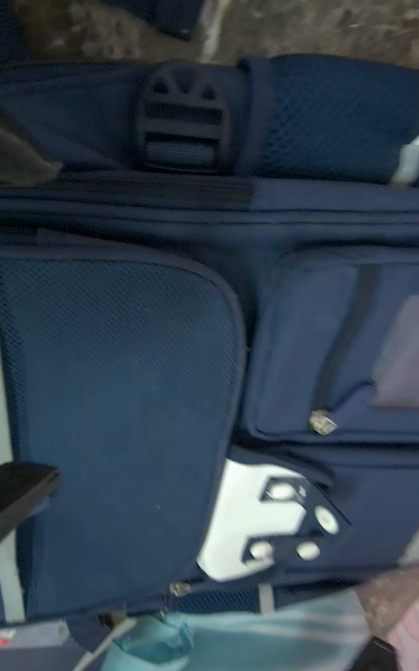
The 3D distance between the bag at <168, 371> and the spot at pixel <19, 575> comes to 15 centimeters.
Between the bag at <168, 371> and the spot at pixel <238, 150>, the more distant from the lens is the bag at <168, 371>.
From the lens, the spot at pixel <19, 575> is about 20 centimeters away.
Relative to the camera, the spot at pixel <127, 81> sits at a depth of 12 centimeters.
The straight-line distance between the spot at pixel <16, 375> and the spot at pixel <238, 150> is 12 centimeters.
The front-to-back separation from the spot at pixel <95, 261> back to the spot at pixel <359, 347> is 4 centimeters.
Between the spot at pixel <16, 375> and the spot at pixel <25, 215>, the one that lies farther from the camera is the spot at pixel <16, 375>.
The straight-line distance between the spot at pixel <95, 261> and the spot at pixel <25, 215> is 3 centimeters.
